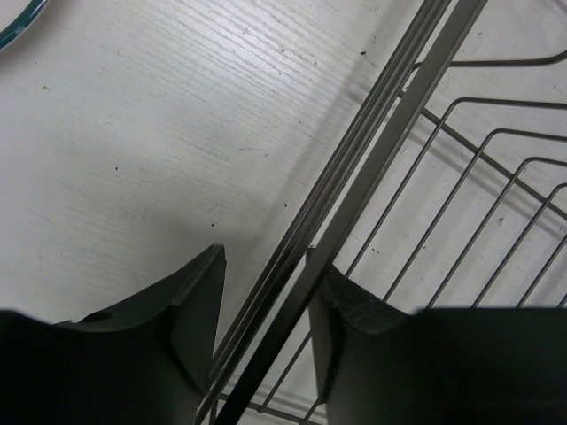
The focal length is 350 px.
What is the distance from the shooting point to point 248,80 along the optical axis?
0.590ft

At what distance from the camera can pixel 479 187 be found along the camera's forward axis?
0.730 feet

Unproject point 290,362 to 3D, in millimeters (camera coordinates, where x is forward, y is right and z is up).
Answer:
(228, 9, -96)

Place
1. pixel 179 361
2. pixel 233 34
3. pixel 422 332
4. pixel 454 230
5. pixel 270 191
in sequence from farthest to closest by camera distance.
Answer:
pixel 454 230 → pixel 270 191 → pixel 233 34 → pixel 179 361 → pixel 422 332

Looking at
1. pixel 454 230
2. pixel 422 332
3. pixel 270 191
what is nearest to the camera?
pixel 422 332

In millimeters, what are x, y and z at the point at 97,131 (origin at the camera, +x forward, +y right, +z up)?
(173, -90, 42)

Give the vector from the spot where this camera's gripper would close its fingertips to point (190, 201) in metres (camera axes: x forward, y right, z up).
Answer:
(0.041, -0.042, 0.025)

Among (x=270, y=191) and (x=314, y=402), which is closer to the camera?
(x=270, y=191)

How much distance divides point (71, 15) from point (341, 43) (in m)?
0.132

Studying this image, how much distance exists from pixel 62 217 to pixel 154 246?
49 millimetres

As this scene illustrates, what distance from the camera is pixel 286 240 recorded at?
0.682ft

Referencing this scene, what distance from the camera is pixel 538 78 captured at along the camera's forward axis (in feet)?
0.692

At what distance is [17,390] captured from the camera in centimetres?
3.7

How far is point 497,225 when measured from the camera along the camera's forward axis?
233mm

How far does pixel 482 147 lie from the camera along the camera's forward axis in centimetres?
21.4

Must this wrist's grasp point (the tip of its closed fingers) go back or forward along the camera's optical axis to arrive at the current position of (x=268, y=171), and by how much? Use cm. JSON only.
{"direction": "forward", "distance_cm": 4.5}

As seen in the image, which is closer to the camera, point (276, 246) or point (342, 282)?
point (342, 282)

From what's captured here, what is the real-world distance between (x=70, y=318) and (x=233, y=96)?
0.153 meters

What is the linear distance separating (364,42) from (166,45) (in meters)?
0.103

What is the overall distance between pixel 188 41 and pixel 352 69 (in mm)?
87

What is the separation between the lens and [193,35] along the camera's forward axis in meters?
0.170

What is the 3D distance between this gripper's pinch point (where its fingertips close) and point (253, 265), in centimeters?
5.9

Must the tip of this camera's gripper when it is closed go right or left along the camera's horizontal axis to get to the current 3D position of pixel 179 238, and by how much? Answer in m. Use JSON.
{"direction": "left", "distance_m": 0.049}

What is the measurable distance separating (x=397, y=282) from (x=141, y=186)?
0.550 feet

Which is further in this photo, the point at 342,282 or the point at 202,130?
the point at 202,130

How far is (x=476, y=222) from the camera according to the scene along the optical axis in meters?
0.229

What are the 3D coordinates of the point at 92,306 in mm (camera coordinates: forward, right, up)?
(195, -104, -51)
